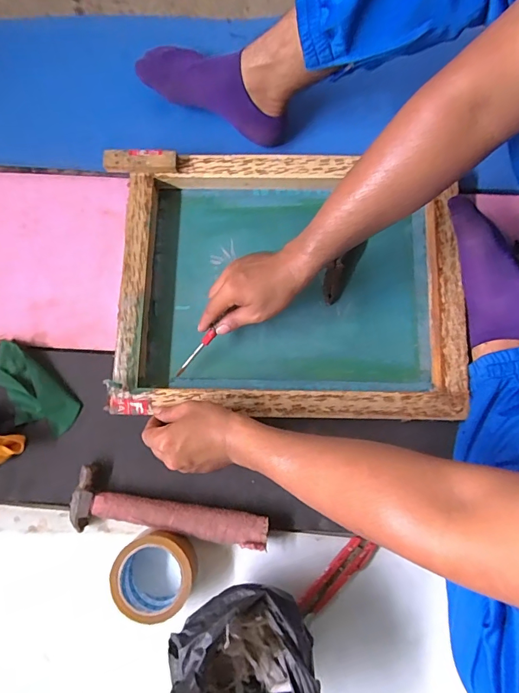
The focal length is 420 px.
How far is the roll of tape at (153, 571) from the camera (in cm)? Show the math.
Opposite edges: (152, 530), (152, 625)
True size ≈ 12.4 cm
Apparent size = 625 − 530 = 95 px
Distance = focal length × true size ÷ apparent size = 420 × 12.4 ÷ 95 = 54.8 cm
